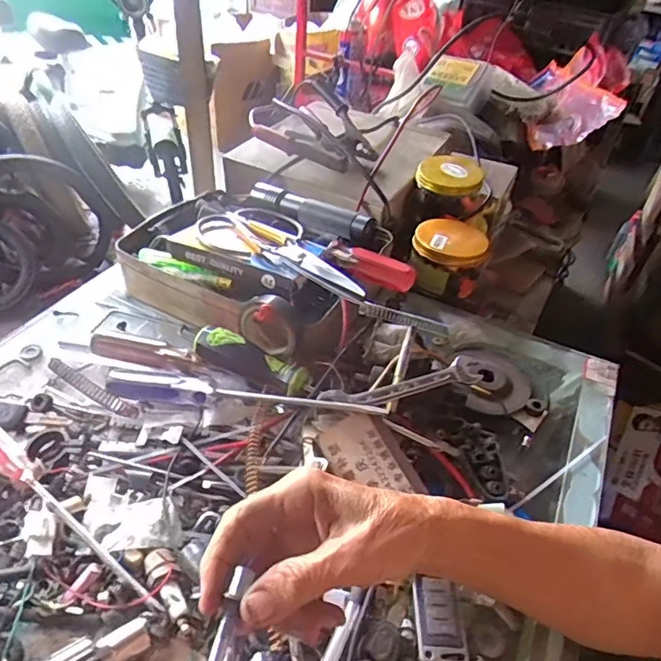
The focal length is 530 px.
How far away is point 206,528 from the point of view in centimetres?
37.2

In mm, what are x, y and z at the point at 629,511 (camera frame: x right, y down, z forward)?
(681, 412, 1202)

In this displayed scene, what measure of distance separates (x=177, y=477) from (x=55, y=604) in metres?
0.107

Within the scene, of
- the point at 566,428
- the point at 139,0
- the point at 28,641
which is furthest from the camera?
the point at 139,0

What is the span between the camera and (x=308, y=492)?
281mm

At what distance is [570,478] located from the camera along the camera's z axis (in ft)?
1.476

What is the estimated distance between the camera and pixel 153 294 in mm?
540

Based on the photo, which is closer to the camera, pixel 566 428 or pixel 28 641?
pixel 28 641

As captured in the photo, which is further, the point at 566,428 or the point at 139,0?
the point at 139,0

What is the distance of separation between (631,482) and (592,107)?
0.851m

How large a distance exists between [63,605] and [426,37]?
120.9cm

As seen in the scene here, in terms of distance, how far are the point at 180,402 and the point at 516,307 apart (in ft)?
1.815

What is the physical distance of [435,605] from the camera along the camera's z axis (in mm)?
346

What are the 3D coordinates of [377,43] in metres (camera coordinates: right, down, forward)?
(0.124, -0.751, 1.380)

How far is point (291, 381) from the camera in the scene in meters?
0.433

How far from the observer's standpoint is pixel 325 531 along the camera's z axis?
0.917 feet

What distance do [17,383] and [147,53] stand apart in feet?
7.816

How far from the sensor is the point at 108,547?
0.348 meters

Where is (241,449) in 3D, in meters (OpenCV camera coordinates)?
(-0.070, 0.093, 0.412)

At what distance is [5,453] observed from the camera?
38.2 centimetres

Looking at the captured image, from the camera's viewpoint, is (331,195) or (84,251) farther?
(84,251)

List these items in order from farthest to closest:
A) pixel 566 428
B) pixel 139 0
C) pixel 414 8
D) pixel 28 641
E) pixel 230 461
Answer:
pixel 139 0 > pixel 414 8 > pixel 566 428 > pixel 230 461 > pixel 28 641

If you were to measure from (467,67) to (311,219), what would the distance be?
2.034ft
